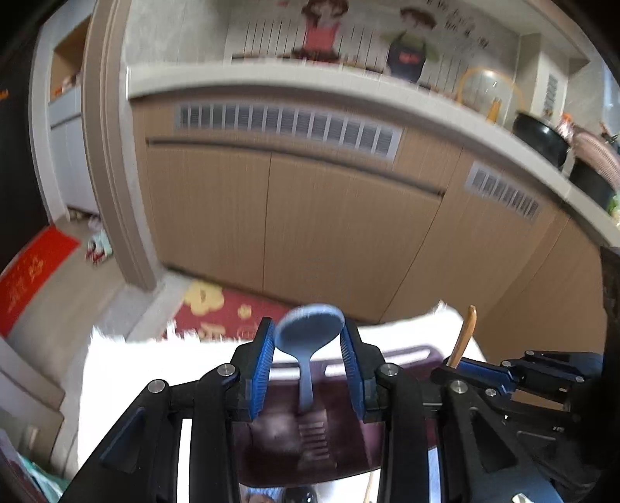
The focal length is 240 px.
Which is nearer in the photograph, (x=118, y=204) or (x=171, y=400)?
(x=171, y=400)

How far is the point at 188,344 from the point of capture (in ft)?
0.852

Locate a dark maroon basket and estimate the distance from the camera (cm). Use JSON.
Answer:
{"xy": [407, 354], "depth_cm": 18.4}

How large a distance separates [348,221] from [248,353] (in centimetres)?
56.5

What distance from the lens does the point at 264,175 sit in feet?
1.905

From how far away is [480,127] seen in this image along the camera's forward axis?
355 mm

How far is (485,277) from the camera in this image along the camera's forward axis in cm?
62.3

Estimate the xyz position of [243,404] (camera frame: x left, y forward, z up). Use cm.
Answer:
(2.0, 6.3, -4.4)

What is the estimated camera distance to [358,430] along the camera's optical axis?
0.145 metres

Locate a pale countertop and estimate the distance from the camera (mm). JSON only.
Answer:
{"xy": [310, 83], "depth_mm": 392}

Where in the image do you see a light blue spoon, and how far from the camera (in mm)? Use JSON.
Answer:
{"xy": [310, 323], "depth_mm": 106}

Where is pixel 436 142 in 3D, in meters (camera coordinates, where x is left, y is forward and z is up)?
(-0.287, 0.434, 0.273)

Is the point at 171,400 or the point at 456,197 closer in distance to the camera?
the point at 171,400

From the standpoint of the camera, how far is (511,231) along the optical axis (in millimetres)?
506

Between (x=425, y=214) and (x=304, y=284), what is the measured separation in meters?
0.449

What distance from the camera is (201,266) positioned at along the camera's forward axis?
870 millimetres

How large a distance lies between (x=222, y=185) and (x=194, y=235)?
24.7 cm

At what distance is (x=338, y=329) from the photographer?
111mm

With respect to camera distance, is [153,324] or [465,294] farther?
[153,324]

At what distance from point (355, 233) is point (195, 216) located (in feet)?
1.662
